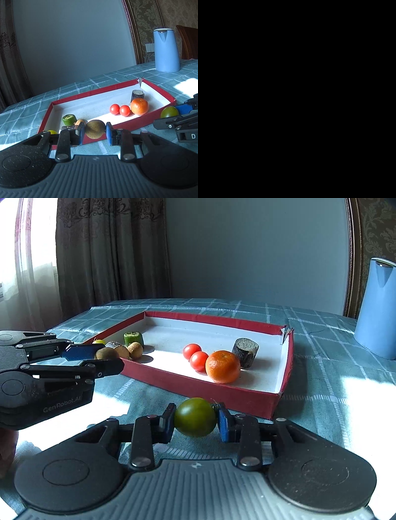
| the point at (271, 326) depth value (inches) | 12 |
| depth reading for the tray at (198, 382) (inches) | 7 |
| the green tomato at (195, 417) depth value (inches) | 4 |
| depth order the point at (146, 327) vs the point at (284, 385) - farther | point at (146, 327) |
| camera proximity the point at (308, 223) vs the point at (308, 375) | point at (308, 375) |
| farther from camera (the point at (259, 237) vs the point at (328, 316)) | point at (259, 237) |
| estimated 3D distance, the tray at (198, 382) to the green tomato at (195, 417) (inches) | 3 |
